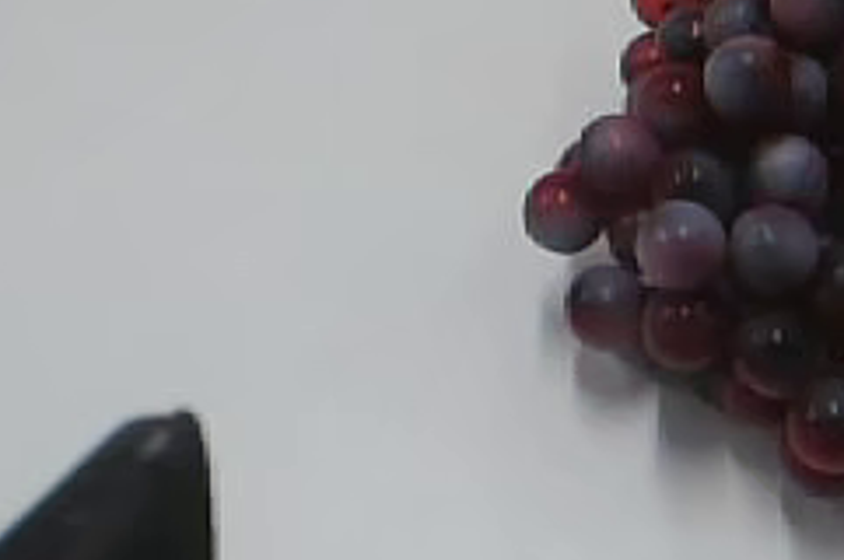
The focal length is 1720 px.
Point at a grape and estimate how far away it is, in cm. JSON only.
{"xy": [684, 239], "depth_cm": 32.7}
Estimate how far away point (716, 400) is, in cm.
36.0
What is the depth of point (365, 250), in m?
0.395
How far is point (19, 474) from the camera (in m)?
0.361
